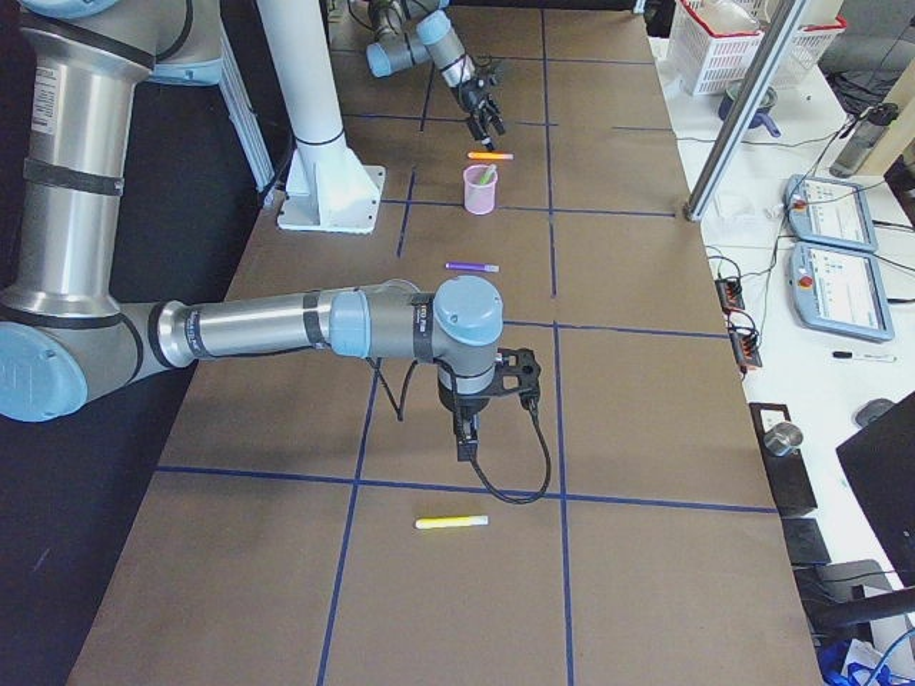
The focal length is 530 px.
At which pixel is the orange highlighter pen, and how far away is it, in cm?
(473, 155), 160.4 cm
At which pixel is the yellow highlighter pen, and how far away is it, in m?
(436, 520), 0.972 m
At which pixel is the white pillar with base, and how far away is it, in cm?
(329, 189), 138.3 cm
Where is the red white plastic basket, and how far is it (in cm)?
(718, 46), 181.6 cm
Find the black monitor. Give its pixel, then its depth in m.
(877, 460), 0.914 m
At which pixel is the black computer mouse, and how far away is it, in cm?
(869, 410), 119.8 cm
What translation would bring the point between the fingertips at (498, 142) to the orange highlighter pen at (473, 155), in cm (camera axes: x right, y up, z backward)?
-5.4, 5.5, -25.9
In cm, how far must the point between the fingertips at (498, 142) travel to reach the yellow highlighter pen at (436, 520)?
92.5
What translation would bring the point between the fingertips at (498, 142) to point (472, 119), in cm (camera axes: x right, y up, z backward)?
-6.8, 2.0, 9.3
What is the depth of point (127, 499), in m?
1.125
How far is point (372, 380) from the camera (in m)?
1.153
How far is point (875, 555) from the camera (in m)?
1.041
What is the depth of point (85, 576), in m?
1.006
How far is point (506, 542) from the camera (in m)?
0.960
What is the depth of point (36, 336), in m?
0.552
